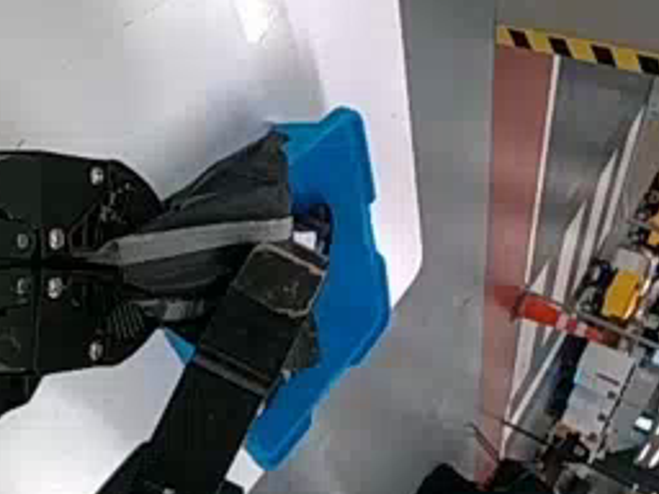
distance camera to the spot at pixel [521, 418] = 675.9 centimetres
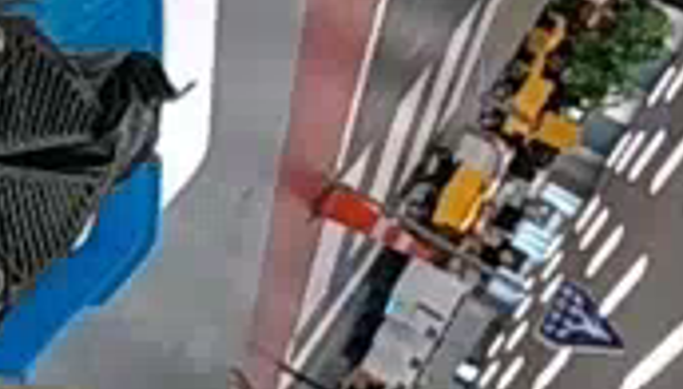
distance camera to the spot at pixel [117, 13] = 53.2 centimetres
